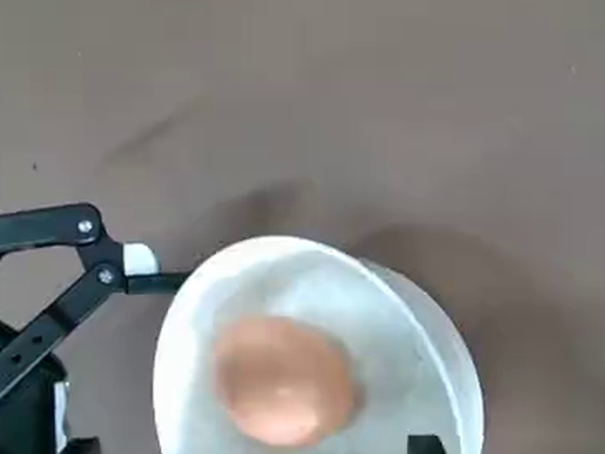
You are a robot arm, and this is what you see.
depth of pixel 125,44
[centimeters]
roughly 31.6 centimeters
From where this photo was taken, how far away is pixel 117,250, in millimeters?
roughly 210 millimeters
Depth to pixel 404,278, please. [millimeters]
roughly 222 millimeters
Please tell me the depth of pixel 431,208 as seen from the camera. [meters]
roughly 0.224 meters
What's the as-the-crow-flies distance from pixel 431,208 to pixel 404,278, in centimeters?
roughly 2.6 centimeters
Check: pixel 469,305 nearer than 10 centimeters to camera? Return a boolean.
false
